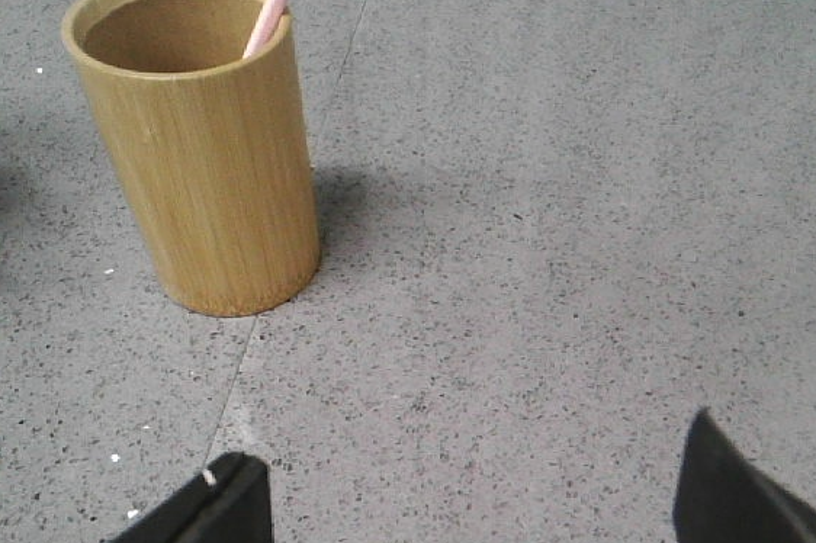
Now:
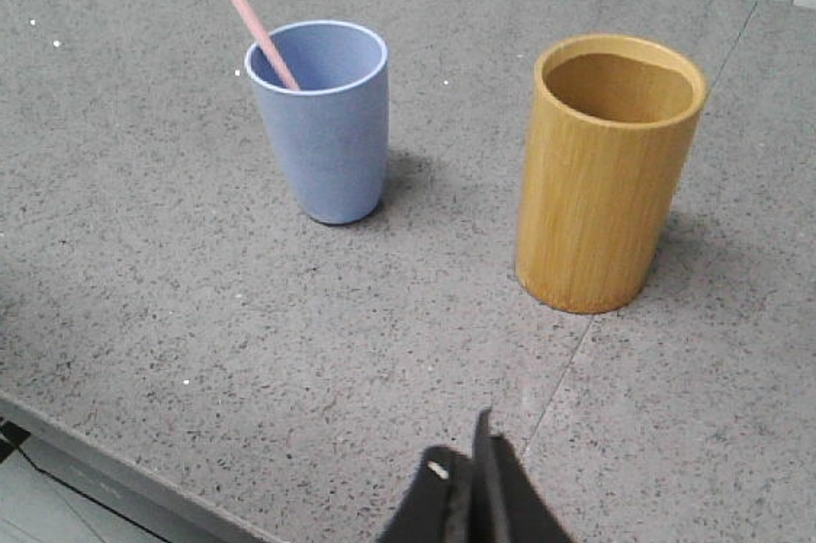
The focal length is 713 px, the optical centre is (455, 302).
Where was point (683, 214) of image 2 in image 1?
[345, 167]
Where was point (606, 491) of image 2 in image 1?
[298, 516]
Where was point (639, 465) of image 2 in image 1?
[334, 470]
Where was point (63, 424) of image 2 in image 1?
out of view
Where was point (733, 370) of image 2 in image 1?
[423, 327]
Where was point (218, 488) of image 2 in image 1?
out of view
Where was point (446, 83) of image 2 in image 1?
[39, 71]
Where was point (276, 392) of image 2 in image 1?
out of view
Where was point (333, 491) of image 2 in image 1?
out of view
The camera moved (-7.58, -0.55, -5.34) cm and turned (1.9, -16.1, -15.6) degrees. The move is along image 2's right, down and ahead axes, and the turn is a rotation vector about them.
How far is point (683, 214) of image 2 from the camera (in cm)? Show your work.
Same point in image 1: (345, 167)
Lens distortion: small
Corrected for the turn = (345, 167) rotated by (-1.9, 16.1, 15.6) degrees = (582, 194)
Shift in x = 582 - 683 = -101 px
Pixels from centre = 582 - 455 = 127 px
Depth = (focal length · move right - pixels from centre · move ahead) / shift = (713 · (-7.58) - 127 · (-5.34)) / (-101) = (-5404.54 - (-678.18)) / (-101) = -4726.36 / (-101) = 46.8 cm
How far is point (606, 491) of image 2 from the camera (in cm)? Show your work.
Same point in image 1: (298, 516)
Lens distortion: small
Corrected for the turn = (298, 516) rotated by (-1.9, 16.1, 15.6) degrees = (444, 512)
Shift in x = 444 - 606 = -162 px
Pixels from centre = 444 - 455 = -11 px
Depth = (focal length · move right - pixels from centre · move ahead) / shift = (713 · (-7.58) - (-11) · (-5.34)) / (-162) = (-5404.54 - 58.74) / (-162) = -5463.28 / (-162) = 33.7 cm
